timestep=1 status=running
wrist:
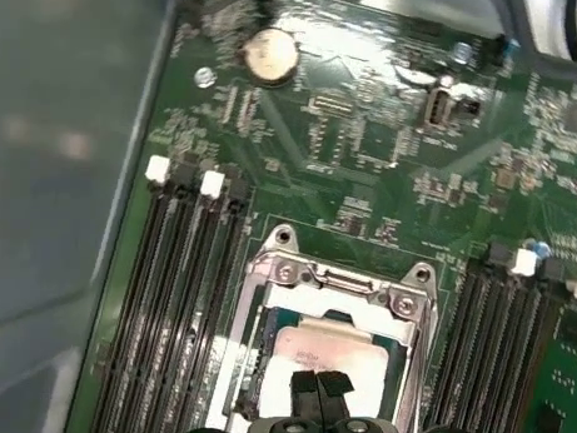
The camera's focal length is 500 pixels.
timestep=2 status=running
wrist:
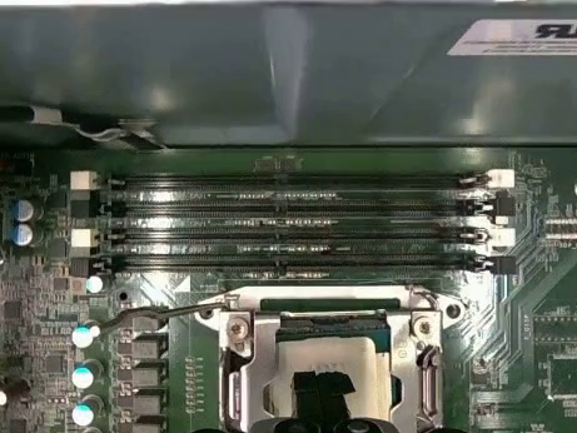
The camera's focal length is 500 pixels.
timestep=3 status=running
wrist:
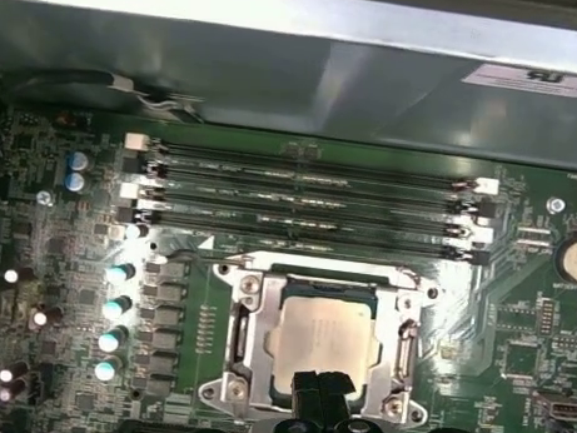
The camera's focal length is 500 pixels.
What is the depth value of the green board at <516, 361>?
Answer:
22.7 cm.
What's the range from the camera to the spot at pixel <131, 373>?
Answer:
22.1 cm.
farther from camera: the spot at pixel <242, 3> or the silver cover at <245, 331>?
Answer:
The silver cover at <245, 331>.
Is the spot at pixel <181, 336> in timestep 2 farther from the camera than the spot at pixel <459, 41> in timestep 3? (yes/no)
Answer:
Yes.
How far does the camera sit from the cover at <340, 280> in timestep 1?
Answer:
18.9 cm.
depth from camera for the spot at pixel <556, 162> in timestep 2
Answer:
19.1 cm.
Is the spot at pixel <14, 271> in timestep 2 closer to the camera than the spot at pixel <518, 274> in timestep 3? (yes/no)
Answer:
Yes.
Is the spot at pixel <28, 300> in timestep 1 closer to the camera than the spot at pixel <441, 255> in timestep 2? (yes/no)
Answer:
Yes.
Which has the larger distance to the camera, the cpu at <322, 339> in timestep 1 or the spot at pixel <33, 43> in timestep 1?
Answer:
The cpu at <322, 339> in timestep 1.
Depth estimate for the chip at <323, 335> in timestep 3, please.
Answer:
21.6 cm.
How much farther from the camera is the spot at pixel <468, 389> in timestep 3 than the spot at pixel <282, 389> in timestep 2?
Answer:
4.5 cm.
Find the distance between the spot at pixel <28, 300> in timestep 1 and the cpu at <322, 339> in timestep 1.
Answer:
10.0 cm.
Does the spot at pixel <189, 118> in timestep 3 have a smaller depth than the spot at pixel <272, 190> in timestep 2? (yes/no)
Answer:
No.
